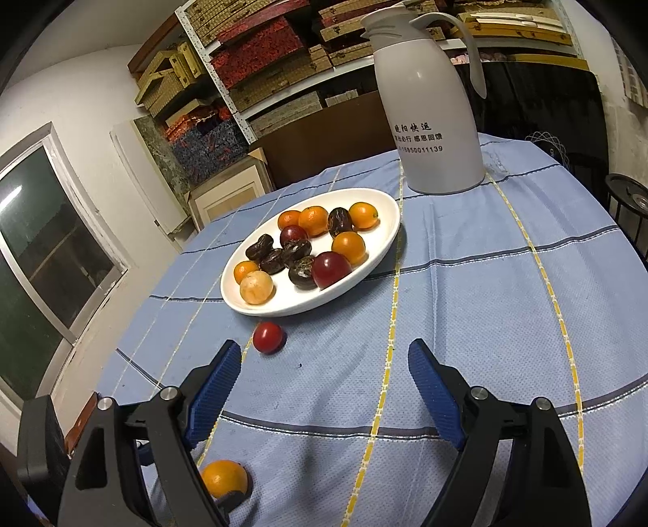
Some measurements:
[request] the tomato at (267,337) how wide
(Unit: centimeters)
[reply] 3.3cm
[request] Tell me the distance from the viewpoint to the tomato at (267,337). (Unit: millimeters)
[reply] 233mm
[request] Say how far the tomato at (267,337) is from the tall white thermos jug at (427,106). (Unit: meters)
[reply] 0.341m
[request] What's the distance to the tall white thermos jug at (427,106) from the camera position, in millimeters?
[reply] 251mm
